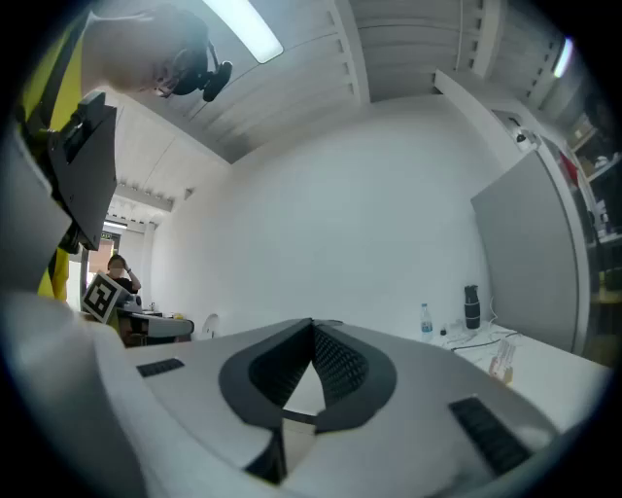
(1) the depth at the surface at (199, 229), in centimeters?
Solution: About 158.2 centimeters.
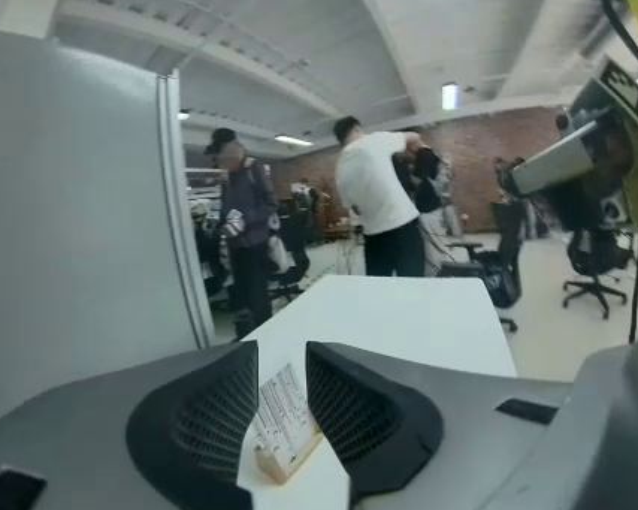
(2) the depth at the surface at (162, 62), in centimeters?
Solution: About 164.7 centimeters.
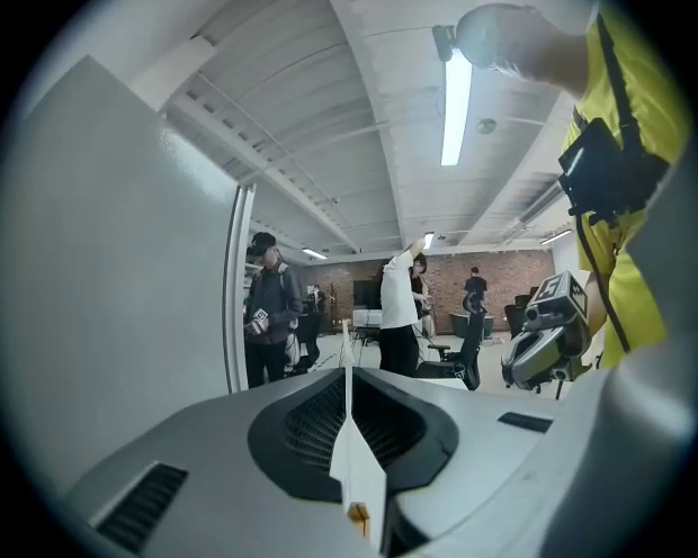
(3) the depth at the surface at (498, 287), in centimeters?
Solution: About 408.5 centimeters.
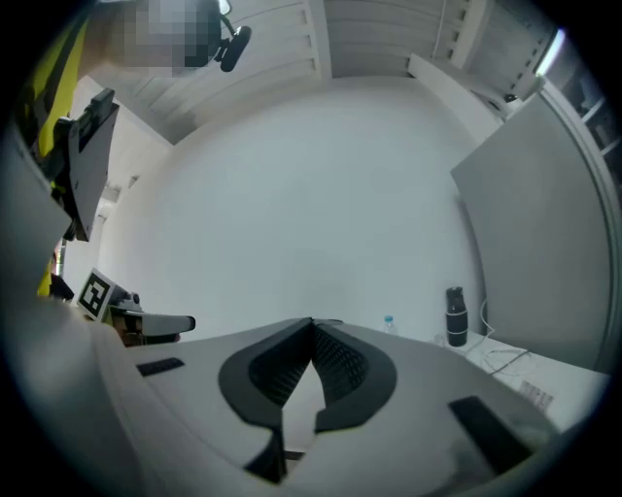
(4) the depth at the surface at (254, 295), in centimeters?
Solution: About 60.9 centimeters.
